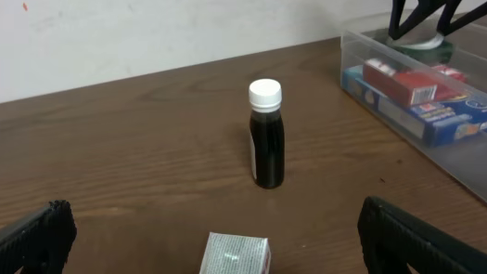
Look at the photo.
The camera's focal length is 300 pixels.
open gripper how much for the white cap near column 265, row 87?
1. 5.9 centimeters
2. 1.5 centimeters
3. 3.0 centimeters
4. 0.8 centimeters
3.
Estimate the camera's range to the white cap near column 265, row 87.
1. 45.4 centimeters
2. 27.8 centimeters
2.
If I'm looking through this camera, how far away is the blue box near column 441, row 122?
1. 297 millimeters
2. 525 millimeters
1.
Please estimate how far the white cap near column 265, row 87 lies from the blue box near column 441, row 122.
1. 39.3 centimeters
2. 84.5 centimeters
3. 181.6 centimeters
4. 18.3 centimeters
4.
